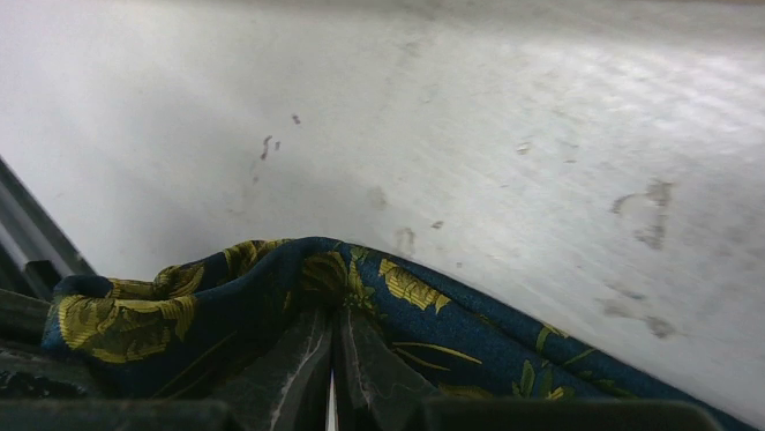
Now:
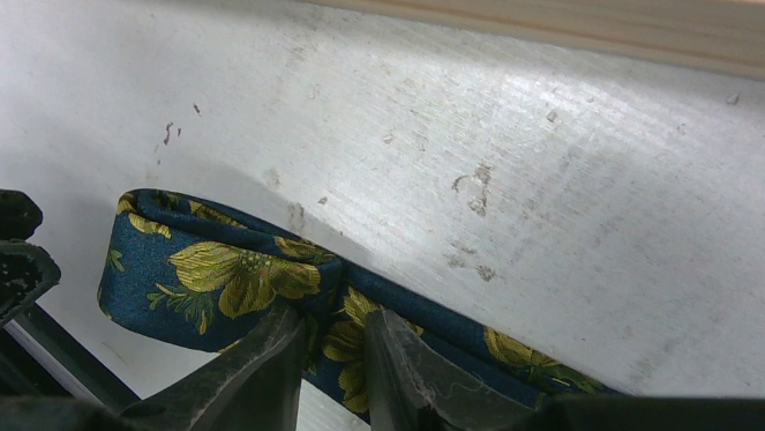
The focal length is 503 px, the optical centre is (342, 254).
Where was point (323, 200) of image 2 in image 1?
[438, 224]
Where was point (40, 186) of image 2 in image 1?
[143, 208]
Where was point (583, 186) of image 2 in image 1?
out of view
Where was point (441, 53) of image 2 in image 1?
[600, 34]
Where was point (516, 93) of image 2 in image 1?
[714, 79]
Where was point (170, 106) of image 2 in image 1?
[268, 118]
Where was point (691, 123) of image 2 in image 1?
out of view
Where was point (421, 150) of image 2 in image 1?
[569, 162]
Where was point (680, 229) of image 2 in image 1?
out of view
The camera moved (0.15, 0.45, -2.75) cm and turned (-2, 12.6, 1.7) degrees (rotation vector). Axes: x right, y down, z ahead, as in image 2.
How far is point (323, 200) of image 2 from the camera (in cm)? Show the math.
In image 1: (438, 224)
Lens distortion: small
Without the rotation = (438, 224) rotated by (2, -12.6, -1.7) degrees = (325, 206)
Disparity in y = 206 − 200 = 6 px, too small to triangulate
Depth by eye ≈ 16.5 cm
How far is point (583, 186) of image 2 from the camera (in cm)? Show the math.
In image 1: out of view, so can't triangulate
Depth by eye ≈ 13.3 cm
